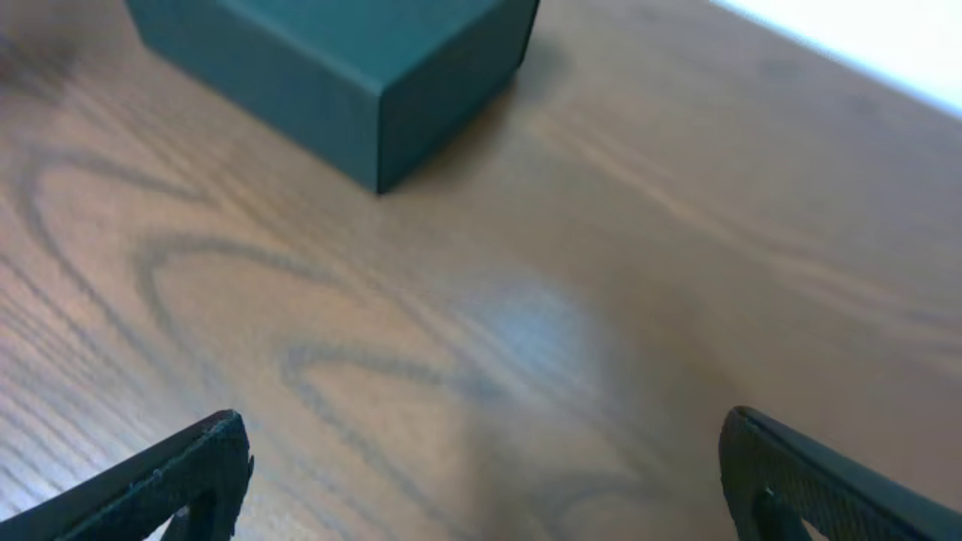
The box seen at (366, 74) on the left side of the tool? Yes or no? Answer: yes
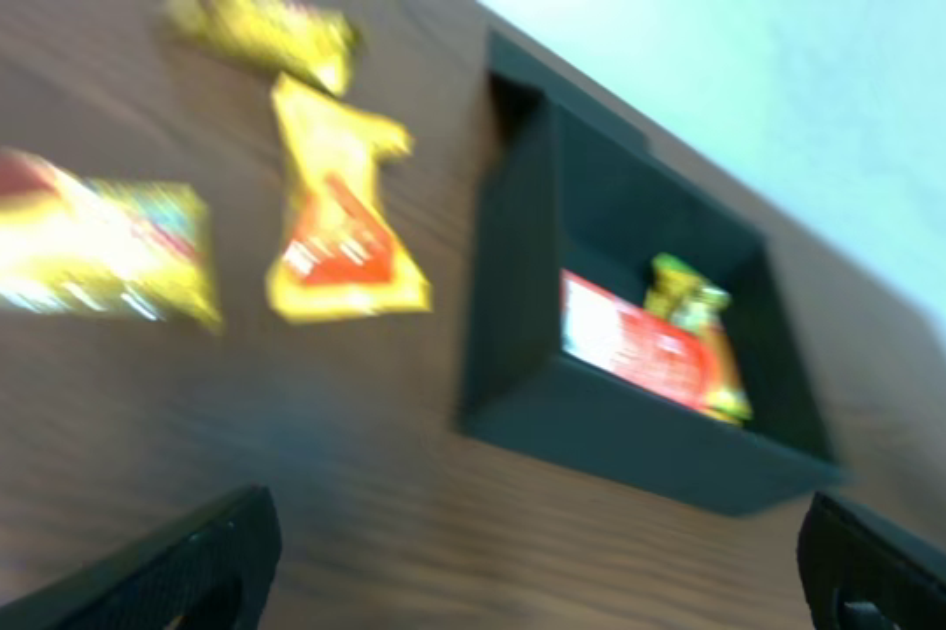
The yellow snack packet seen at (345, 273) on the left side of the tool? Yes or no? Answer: yes
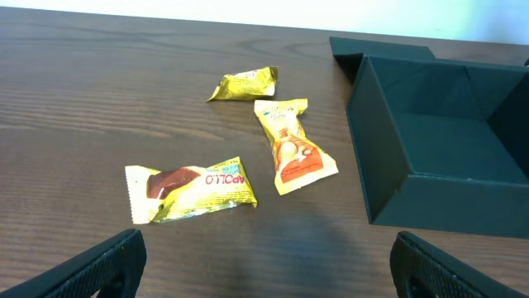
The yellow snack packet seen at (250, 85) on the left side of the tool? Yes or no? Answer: yes
